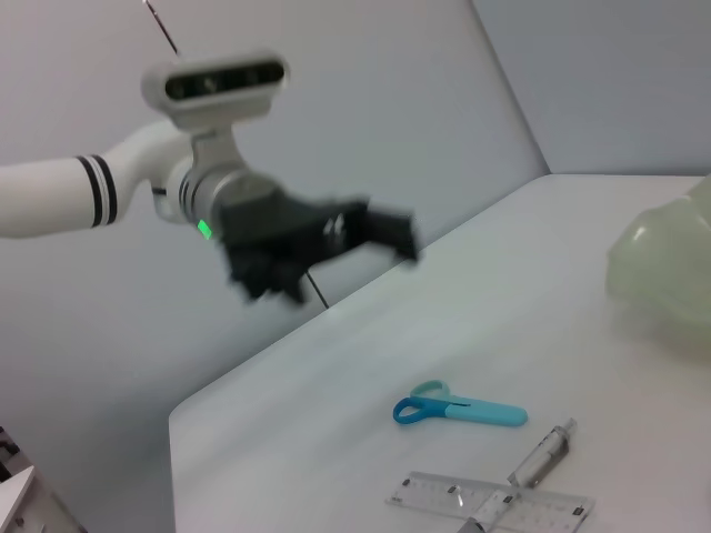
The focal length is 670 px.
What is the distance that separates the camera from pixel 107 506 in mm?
840

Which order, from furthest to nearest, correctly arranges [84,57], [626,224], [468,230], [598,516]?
1. [468,230]
2. [84,57]
3. [626,224]
4. [598,516]

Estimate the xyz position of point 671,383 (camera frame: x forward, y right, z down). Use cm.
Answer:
(42.1, 19.1, 7.2)

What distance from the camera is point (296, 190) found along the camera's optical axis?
34.45 inches

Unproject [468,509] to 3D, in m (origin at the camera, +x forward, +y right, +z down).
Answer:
(0.408, 0.063, 0.146)

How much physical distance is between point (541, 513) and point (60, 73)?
27.14 inches

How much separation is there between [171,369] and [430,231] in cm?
38.9

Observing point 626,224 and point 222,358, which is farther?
point 222,358

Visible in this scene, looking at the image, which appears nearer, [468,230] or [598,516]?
[598,516]

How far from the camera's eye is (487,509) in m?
0.389

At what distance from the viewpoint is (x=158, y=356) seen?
2.752 feet

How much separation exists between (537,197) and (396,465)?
49.7 cm

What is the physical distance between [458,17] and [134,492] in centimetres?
73.4

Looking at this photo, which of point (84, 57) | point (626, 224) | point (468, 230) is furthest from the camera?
point (468, 230)

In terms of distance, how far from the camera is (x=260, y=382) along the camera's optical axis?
770 mm

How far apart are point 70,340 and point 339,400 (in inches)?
14.44

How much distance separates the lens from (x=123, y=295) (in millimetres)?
816

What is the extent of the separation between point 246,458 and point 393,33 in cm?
55.5

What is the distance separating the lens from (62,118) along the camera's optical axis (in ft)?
2.530

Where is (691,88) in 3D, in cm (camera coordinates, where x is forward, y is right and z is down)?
(63.9, 30.9, -16.9)

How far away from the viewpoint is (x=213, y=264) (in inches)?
33.38

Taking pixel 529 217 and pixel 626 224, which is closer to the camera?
pixel 626 224

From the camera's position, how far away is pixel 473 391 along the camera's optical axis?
20.72 inches
